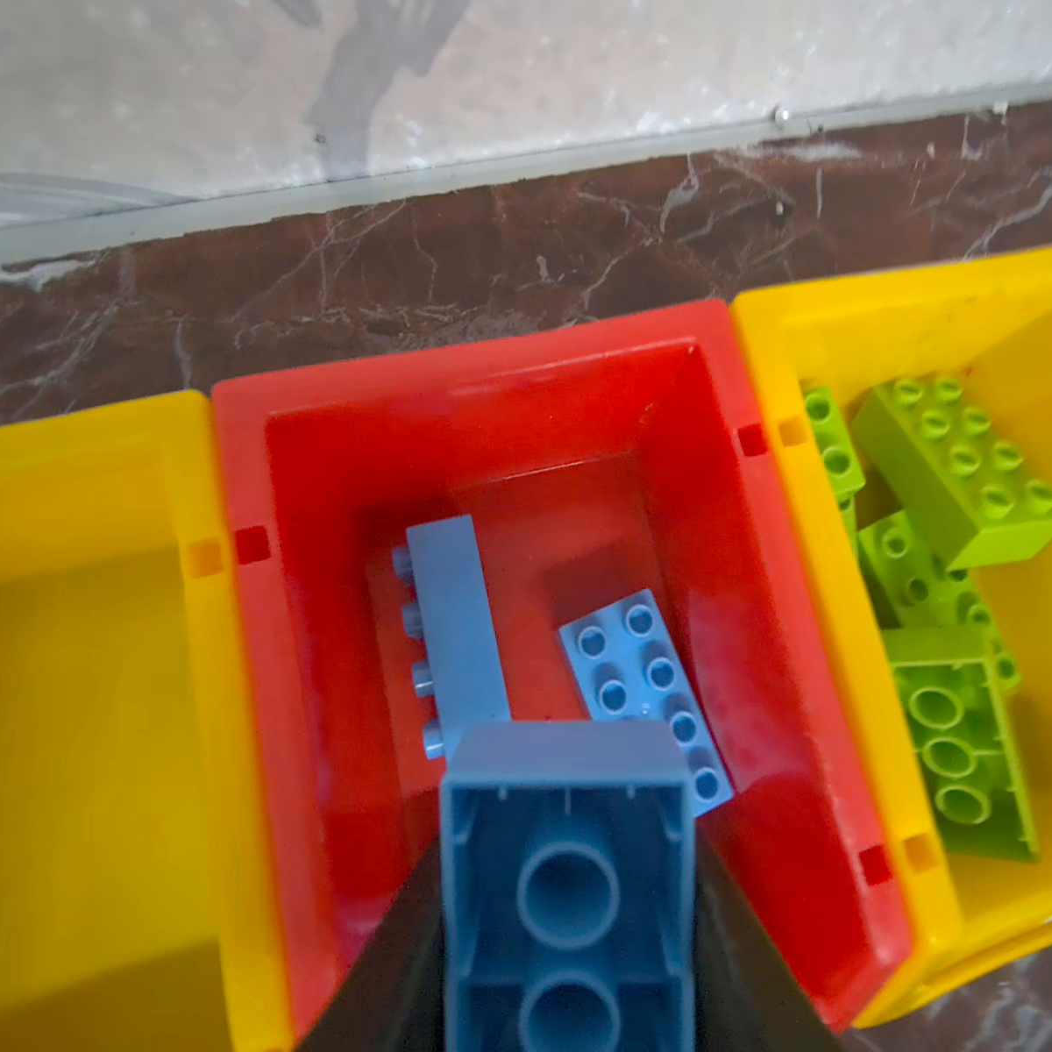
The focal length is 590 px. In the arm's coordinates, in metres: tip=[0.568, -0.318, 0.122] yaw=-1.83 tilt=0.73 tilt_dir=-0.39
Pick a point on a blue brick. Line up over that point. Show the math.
Blue brick: at (568, 920)
Spot straight below the gripper: (568, 855)
Offset right in the picture ≈ -0.002 m
Offset up in the picture ≈ -0.003 m
Picture right, in the arm's axes = (cos(yaw), sin(yaw)) = (cos(-1.83), sin(-1.83)) = (-0.256, -0.967)
Picture up, in the arm's axes = (-sin(yaw), cos(yaw)) = (0.967, -0.256)
Move = offset right * picture right + offset up * picture up = -0.002 * (-0.256, -0.967) + (-0.003) * (0.967, -0.256) = (-0.002, 0.003) m
Goal = tip + move = (0.568, -0.318) + (-0.002, 0.003) = (0.566, -0.315) m
Length of the move = sqrt((-0.002)^2 + 0.003^2) = 0.004 m
Lined up before the move (within 0.02 m)? 0.004 < 0.02, so yes
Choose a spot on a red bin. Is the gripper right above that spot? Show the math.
Red bin: at (459, 364)
Spot straight below the gripper: (568, 855)
Offset right in the picture ≈ -0.022 m
Offset up in the picture ≈ 0.090 m
Picture right, in the arm's axes = (cos(yaw), sin(yaw)) = (cos(-1.83), sin(-1.83)) = (-0.256, -0.967)
Picture up, in the arm's axes = (-sin(yaw), cos(yaw)) = (0.967, -0.256)
Move = offset right * picture right + offset up * picture up = -0.022 * (-0.256, -0.967) + 0.090 * (0.967, -0.256) = (0.093, -0.002) m
Goal = tip + move = (0.568, -0.318) + (0.093, -0.002) = (0.661, -0.320) m
Length of the move = sqrt(0.093^2 + (-0.002)^2) = 0.093 m
Lined up (within 0.02 m)? 0.093 >= 0.02, so no
